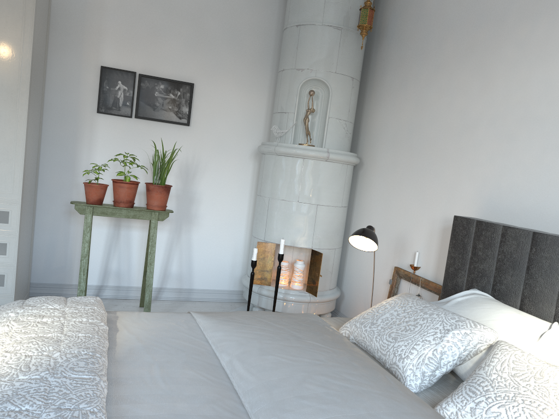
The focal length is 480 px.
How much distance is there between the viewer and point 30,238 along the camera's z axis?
3.38m

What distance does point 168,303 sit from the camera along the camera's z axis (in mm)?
3823

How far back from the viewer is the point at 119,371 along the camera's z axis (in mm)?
1339

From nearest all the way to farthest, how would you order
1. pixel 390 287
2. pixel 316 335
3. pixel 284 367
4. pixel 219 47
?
pixel 284 367
pixel 316 335
pixel 390 287
pixel 219 47

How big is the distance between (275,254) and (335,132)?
1.01 meters

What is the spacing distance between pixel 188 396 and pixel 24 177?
2192mm

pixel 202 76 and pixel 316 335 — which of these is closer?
pixel 316 335

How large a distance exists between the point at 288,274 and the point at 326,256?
31cm

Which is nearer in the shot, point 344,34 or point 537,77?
point 537,77

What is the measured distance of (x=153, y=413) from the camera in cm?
115

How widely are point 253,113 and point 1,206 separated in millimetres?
1981

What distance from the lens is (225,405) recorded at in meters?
1.26

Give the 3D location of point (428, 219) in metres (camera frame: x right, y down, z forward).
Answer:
(0.90, 0.00, 2.93)

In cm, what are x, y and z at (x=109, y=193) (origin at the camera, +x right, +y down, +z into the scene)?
(-130, -19, 370)

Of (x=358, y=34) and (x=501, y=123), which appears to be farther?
(x=358, y=34)

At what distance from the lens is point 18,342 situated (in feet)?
4.39

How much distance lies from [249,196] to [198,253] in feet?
2.08

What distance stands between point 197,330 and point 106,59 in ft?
8.42

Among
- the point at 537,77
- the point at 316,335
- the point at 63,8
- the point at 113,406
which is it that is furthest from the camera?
the point at 63,8

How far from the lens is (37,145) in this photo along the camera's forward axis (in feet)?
10.9

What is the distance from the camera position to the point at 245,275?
12.4ft

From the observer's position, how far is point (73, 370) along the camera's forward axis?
120cm

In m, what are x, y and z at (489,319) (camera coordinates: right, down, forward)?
(0.79, 0.38, 1.83)
